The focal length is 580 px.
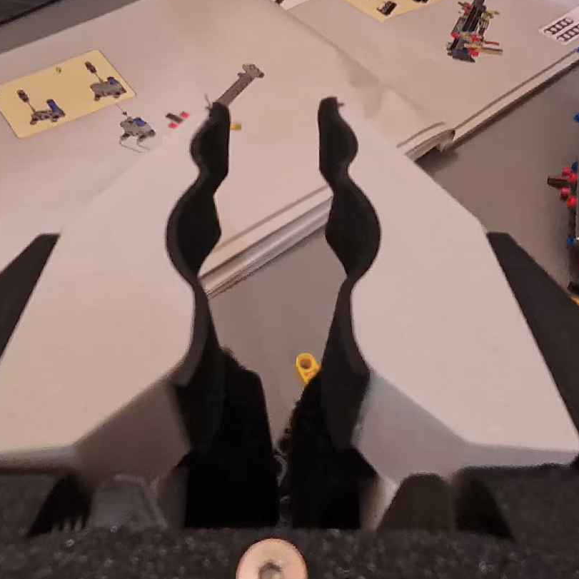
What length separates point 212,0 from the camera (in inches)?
13.30

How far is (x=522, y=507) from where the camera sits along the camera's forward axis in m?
0.065

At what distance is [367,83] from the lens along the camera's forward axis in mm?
320

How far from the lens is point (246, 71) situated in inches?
12.37

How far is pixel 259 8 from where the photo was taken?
1.122ft

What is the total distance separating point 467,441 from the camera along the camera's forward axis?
6.9cm

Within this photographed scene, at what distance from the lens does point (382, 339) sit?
3.14 inches

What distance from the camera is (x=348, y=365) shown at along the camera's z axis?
78mm
